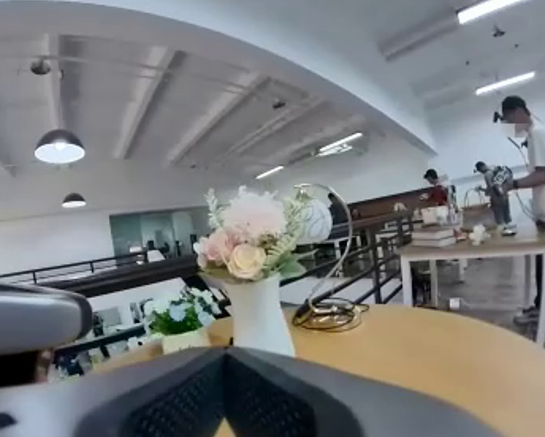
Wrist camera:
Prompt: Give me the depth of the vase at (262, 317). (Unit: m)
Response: 0.269 m

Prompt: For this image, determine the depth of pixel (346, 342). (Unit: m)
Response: 0.506 m

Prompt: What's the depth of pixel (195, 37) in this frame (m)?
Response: 1.025 m

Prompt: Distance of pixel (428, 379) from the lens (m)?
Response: 0.329 m

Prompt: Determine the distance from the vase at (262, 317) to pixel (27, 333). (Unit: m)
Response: 0.237 m

